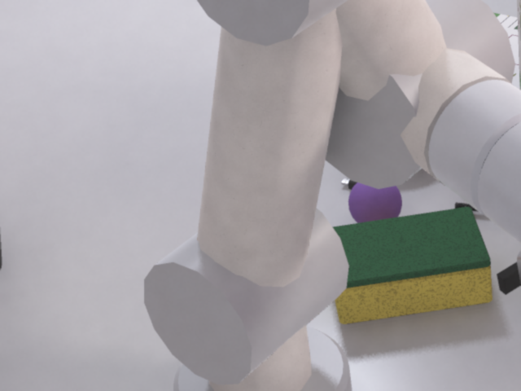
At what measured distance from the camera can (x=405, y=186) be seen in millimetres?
1265

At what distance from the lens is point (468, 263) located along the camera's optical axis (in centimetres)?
109.9

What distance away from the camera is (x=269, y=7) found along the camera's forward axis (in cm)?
77.3

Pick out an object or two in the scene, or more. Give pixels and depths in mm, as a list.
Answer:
- sponge (413, 265): 1104 mm

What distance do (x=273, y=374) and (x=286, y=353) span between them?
16 millimetres

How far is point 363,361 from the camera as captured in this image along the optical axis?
3.549ft

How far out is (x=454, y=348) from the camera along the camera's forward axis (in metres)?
1.082

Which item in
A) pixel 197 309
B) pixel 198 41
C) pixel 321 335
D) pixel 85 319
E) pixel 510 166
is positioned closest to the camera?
pixel 510 166

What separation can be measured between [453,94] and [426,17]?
48mm

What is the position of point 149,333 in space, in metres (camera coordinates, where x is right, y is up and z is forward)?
(-0.083, -0.103, 1.139)

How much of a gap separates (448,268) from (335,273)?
0.143 metres

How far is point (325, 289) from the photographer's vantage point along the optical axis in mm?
981

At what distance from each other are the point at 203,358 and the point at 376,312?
0.186 m

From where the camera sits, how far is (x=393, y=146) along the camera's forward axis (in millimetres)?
886

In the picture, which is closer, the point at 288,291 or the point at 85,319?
the point at 288,291

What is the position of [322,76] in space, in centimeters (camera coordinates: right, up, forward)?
(3.4, 6.5, 83.6)

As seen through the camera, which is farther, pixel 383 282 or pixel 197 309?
pixel 383 282

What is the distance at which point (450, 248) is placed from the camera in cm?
111.6
